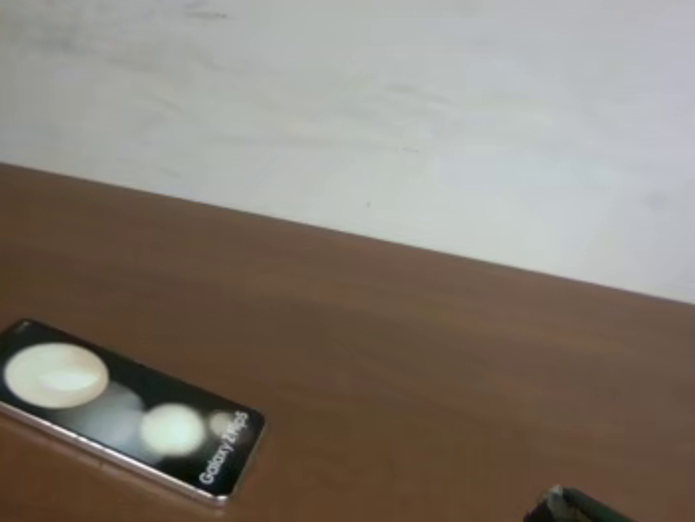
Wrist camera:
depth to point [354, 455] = 0.363 m
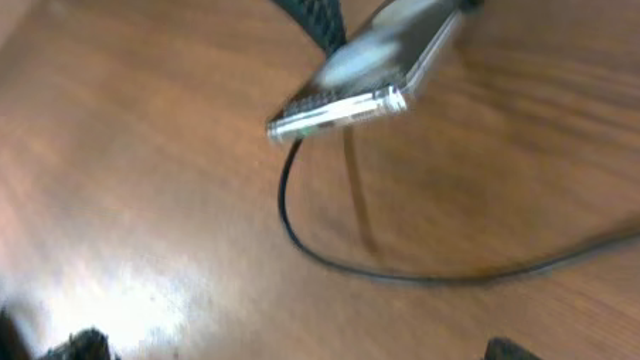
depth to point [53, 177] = 0.449 m
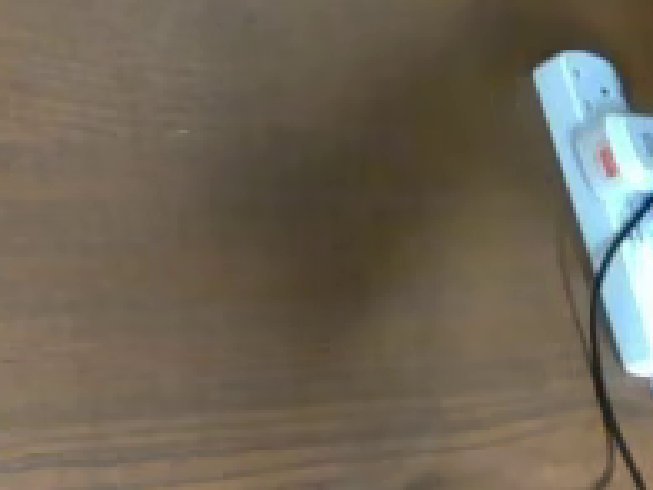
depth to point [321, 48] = 0.602 m
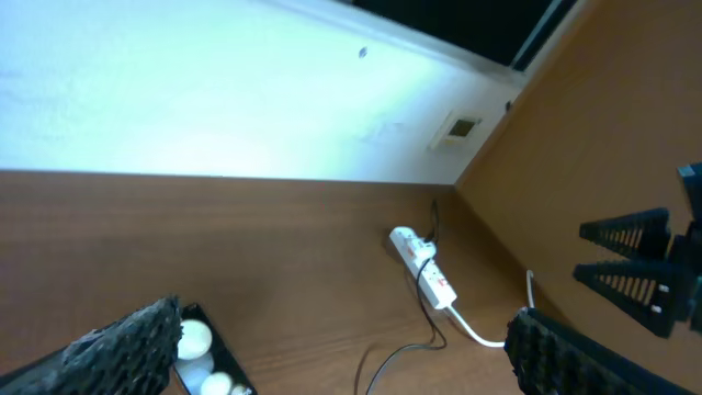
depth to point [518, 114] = 1.032 m
